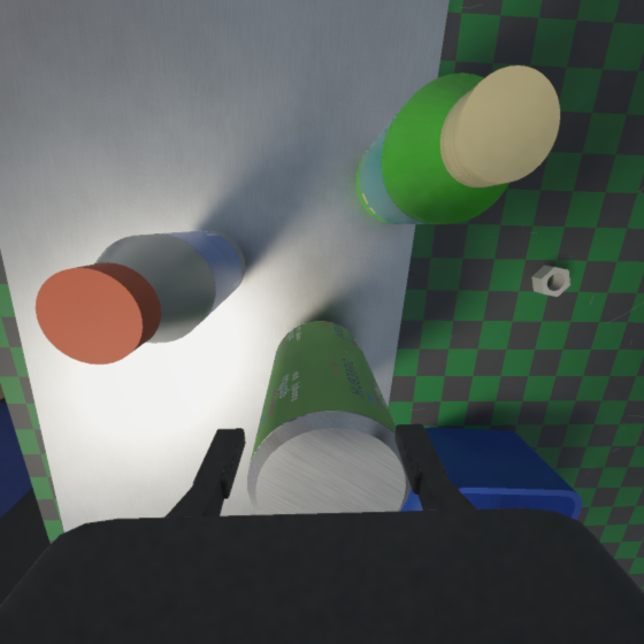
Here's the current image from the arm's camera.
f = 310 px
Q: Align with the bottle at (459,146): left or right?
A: I'm going with right.
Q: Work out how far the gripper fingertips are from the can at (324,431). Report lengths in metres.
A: 0.002 m, roughly.
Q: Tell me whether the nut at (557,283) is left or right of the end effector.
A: Right, no doubt.
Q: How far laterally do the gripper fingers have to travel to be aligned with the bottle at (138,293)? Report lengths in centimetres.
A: I'd say 5.5 cm left.
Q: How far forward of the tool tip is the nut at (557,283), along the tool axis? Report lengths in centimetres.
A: Something like 12.6 cm.
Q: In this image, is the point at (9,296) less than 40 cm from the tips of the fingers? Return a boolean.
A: true
